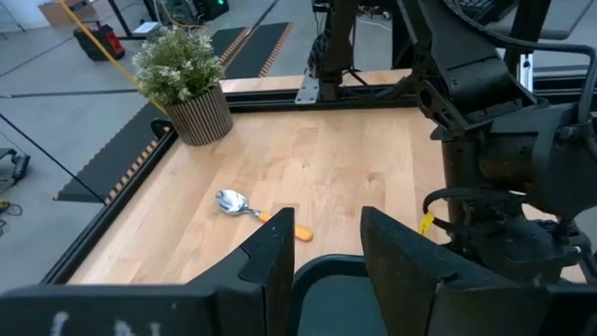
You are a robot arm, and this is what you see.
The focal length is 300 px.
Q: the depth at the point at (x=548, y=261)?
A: 236 mm
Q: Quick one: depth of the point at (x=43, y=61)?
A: 4364 mm
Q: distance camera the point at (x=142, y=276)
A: 463 mm
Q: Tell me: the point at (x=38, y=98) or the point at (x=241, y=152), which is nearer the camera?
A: the point at (x=241, y=152)
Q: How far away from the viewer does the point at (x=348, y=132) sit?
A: 633 mm
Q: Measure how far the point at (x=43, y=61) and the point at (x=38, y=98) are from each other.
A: 1529 mm
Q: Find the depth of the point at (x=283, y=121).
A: 703 mm
